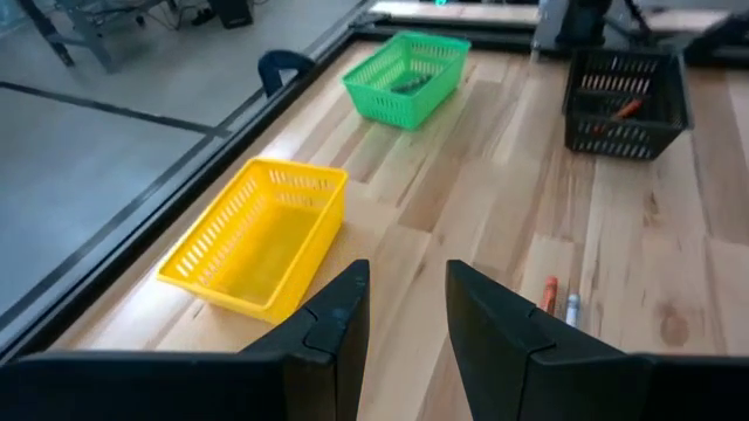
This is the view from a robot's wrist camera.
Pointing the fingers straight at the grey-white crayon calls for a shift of 0.14 metres right and 0.11 metres down.
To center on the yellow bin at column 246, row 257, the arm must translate left.
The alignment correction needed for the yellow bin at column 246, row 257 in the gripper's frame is 0.14 metres left and 0.11 metres down.
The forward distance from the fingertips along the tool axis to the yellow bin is 0.24 metres.
